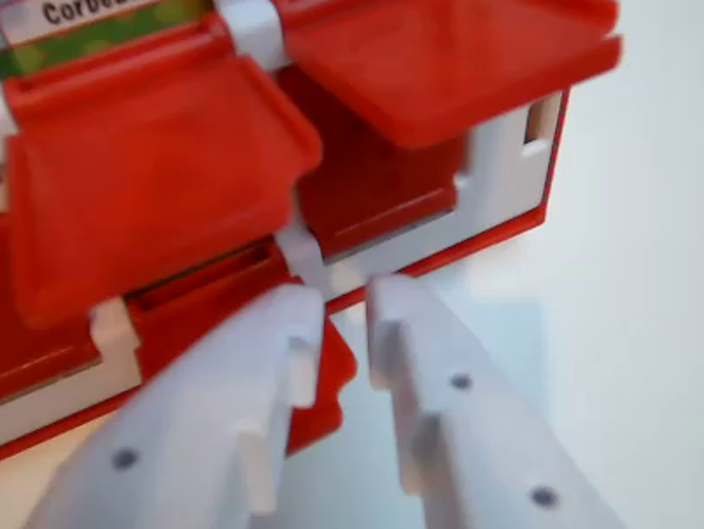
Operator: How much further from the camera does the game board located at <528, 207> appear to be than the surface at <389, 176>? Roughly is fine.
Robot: Measured from the camera, the game board located at <528, 207> sits behind the surface at <389, 176> by 23 mm.
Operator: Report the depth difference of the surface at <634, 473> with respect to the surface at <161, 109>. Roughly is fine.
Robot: The offset in depth of the surface at <634, 473> relative to the surface at <161, 109> is 74 mm.
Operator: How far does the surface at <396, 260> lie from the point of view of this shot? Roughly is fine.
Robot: Measured from the camera, the surface at <396, 260> is 111 mm away.
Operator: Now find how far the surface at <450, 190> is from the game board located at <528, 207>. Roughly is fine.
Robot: Measured point to point, the game board located at <528, 207> and the surface at <450, 190> are 22 mm apart.
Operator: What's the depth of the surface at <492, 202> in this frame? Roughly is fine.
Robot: The surface at <492, 202> lies at roughly 112 mm from the camera.
